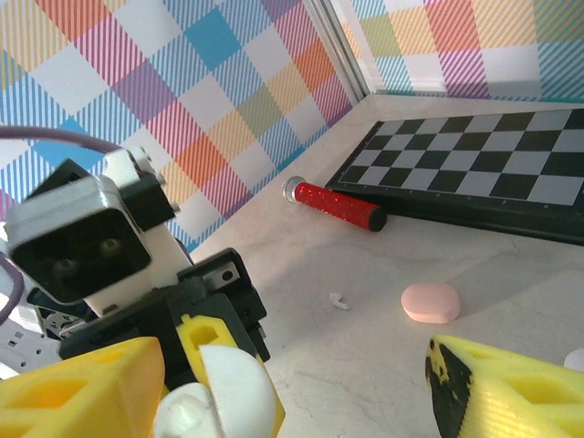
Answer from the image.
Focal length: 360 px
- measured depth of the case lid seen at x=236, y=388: 10.5 cm
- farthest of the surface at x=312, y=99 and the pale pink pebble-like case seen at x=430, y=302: the surface at x=312, y=99
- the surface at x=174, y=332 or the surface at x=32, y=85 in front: the surface at x=174, y=332
